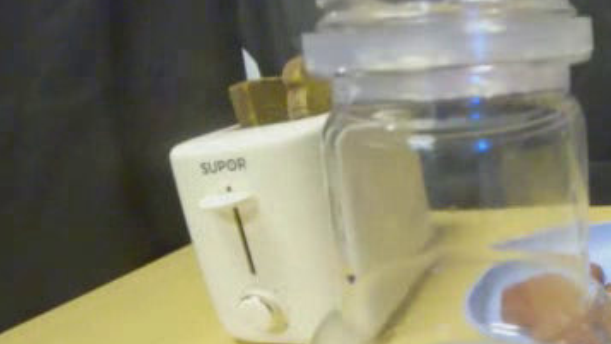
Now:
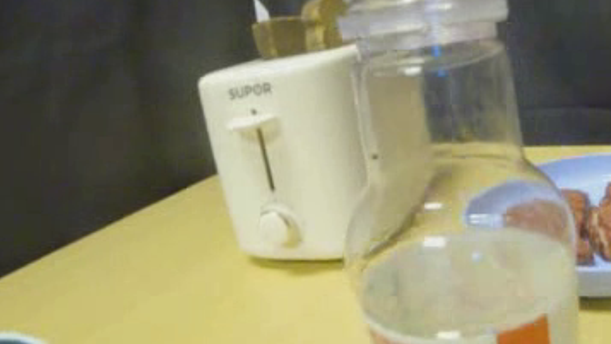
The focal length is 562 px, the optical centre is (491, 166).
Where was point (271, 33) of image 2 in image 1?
[249, 96]
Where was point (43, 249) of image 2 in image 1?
[27, 310]
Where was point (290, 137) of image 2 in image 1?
[269, 217]
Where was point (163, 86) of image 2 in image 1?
[144, 146]
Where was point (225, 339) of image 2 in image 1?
out of view
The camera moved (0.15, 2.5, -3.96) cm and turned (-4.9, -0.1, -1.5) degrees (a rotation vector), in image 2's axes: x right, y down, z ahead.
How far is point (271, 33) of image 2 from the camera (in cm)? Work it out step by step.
Match in image 1: (249, 96)
Lens distortion: too large to triangulate
Depth ≈ 43.6 cm
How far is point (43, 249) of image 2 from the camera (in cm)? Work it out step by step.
Match in image 1: (27, 310)
Lens distortion: too large to triangulate
Depth ≈ 55.7 cm
